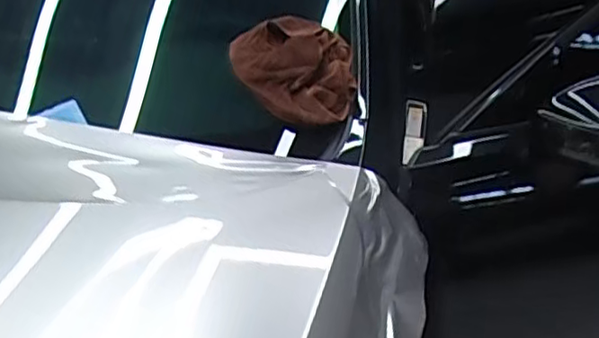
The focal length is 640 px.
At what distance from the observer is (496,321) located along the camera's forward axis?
137.9 centimetres

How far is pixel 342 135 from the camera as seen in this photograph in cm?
107.9

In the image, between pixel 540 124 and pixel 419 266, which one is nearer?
pixel 419 266

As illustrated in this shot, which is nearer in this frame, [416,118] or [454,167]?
[454,167]

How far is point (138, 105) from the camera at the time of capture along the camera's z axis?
2.041m

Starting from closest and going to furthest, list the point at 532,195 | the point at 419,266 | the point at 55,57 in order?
the point at 419,266
the point at 532,195
the point at 55,57

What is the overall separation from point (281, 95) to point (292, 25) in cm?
17.7

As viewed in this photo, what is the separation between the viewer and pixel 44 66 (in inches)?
79.05

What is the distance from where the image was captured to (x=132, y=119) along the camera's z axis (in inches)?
80.86

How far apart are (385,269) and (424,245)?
0.144m

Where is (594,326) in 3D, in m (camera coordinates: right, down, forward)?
(0.640, 0.343, 1.383)

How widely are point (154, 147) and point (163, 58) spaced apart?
1.078 meters

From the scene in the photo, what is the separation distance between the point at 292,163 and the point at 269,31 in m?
0.313

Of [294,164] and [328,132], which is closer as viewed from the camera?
[294,164]

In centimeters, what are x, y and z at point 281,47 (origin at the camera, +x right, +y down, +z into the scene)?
(-3.2, -21.5, 111.7)

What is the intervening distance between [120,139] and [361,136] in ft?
1.354

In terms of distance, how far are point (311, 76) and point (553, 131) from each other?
1.407 ft

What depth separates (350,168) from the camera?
95.6cm

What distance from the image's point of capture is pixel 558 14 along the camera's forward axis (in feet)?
7.869

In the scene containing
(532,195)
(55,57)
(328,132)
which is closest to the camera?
(328,132)

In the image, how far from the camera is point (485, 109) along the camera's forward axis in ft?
4.054

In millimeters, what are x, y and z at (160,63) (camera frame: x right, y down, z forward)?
(-447, -340, 2044)

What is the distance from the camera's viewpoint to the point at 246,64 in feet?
3.727
